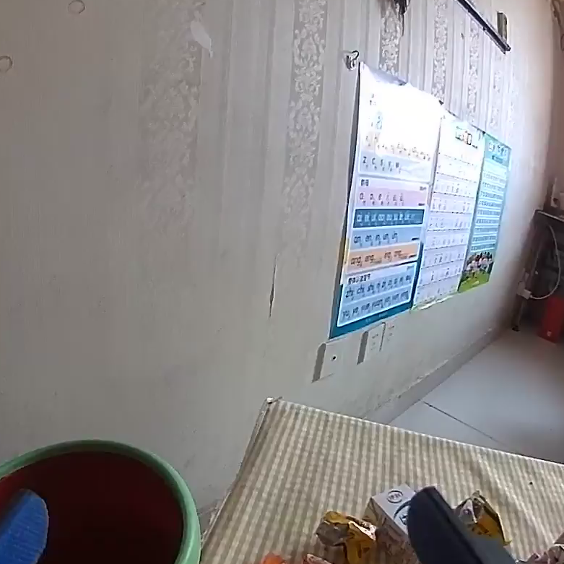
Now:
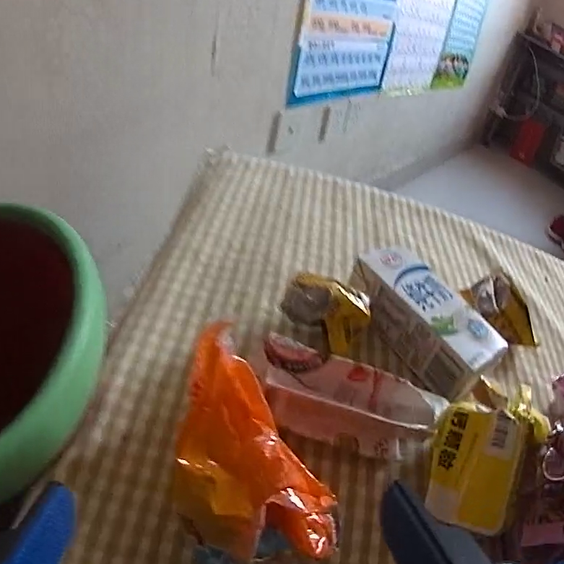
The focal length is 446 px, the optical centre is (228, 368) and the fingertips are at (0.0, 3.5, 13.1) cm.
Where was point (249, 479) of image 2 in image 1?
out of view
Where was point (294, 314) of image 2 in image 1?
[325, 538]
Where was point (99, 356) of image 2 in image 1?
out of view
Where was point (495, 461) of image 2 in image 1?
out of view
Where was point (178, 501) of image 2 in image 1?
out of view
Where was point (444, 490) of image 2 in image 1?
out of view
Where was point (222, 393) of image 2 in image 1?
out of view
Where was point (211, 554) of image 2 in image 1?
out of view
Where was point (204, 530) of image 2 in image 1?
out of view
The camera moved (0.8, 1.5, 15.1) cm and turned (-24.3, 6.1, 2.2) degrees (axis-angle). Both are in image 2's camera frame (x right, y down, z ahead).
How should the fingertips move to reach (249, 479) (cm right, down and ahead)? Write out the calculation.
Match in image 1: out of view, so can't triangulate
Depth by eye: about 16.1 cm
Right of the camera = (x - centre x) * depth / focal length = (249 - 228) * 16.1 / 446 = 0.8 cm
Down from the camera = (y - centre y) * depth / focal length = (479 - 368) * 16.1 / 446 = 4.0 cm
Offset = (right, down, depth) - fingertips = (0.8, 4.0, 16.1) - (0.0, 3.5, 13.1) = (0.8, 0.5, 3.0) cm
Between the fingers? no
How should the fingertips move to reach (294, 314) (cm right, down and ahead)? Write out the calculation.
Match in image 1: (325, 538)
Lens distortion: too large to triangulate
Depth by eye: about 26.9 cm
Right of the camera = (x - centre x) * depth / focal length = (294 - 228) * 26.9 / 446 = 4.0 cm
Down from the camera = (y - centre y) * depth / focal length = (314 - 368) * 26.9 / 446 = -3.3 cm
Offset = (right, down, depth) - fingertips = (4.0, -3.3, 26.9) - (0.0, 3.5, 13.1) = (4.0, -6.8, 13.8) cm
Between the fingers? no
